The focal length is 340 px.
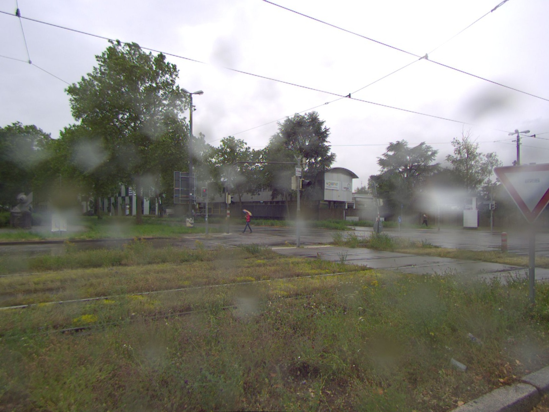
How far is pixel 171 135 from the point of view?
31.3 meters

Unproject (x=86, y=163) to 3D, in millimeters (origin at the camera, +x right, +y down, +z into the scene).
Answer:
(-19318, -4177, 33688)

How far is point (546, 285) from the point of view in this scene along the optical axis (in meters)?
5.70

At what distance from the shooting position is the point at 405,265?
30.7ft

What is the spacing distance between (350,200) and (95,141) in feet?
173

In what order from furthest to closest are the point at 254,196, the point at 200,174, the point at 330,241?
the point at 254,196 > the point at 200,174 > the point at 330,241

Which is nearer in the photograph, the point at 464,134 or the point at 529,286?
the point at 464,134

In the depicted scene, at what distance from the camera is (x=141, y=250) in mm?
10014

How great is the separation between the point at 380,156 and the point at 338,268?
76725mm

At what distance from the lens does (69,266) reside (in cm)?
831

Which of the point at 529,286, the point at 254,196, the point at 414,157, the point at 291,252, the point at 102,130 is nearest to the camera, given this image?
the point at 529,286

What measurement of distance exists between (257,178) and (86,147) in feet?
98.2

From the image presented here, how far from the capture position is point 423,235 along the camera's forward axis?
16035mm

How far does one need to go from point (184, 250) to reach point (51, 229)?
1130 centimetres

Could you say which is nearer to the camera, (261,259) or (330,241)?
(261,259)

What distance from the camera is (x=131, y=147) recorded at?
36.5 m

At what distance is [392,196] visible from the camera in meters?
50.6

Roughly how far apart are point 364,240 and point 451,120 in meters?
10.7

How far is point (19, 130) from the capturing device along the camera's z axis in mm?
61714

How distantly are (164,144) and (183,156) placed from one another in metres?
3.09

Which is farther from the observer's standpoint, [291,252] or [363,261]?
[291,252]

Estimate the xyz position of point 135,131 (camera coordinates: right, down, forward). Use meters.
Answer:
(-13.07, -6.68, 30.98)

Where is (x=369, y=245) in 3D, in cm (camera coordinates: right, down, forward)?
(399, 161, 1456)
